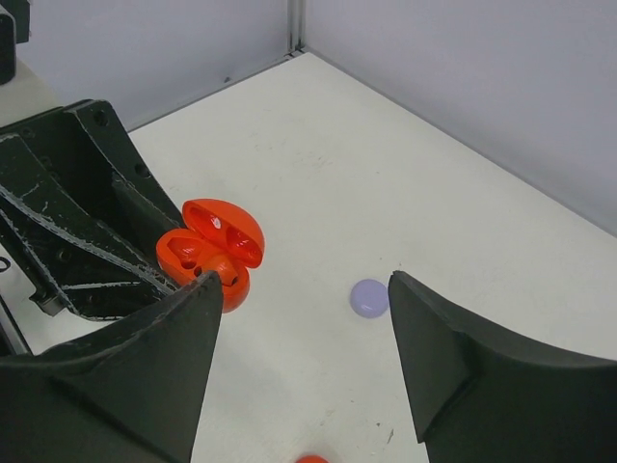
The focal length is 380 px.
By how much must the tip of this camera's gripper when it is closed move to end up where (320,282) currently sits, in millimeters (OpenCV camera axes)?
(15, 45, 345)

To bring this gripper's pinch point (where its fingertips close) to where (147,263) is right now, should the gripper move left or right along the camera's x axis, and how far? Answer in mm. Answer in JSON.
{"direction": "left", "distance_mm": 77}

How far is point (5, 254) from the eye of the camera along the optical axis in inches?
19.28

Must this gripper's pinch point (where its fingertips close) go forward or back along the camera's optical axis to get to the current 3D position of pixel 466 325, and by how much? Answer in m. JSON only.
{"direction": "back", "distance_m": 0.060}

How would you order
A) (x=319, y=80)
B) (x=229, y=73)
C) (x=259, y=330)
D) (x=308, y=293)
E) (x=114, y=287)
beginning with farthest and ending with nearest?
(x=229, y=73)
(x=319, y=80)
(x=308, y=293)
(x=259, y=330)
(x=114, y=287)

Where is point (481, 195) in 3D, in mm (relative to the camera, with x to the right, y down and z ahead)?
(277, -63, 602)

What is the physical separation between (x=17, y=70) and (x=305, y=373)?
366mm

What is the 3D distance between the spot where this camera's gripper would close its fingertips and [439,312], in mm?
62

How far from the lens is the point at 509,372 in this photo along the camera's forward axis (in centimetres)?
6.2

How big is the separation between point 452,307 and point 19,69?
0.734ft

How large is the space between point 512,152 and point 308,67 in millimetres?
441

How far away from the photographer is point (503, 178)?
0.628 meters

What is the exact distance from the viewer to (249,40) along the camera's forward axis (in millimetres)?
803

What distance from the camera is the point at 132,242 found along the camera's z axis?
0.218 m

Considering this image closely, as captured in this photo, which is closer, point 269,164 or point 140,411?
point 140,411

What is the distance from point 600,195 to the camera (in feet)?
1.873

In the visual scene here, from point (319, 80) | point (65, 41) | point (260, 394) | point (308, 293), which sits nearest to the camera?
point (260, 394)

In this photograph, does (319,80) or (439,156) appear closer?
(439,156)

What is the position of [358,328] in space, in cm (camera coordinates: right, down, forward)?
(5.9, 11.5, 45.9)

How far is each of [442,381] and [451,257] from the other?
1.534 feet

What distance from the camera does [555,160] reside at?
1.939 ft

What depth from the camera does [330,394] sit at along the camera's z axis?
0.412 meters

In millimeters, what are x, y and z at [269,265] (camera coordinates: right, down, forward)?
(-54, 42, 504)

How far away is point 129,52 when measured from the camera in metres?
0.648

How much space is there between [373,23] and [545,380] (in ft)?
2.549

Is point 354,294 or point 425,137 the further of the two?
point 425,137

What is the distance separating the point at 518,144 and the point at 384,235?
0.968 feet
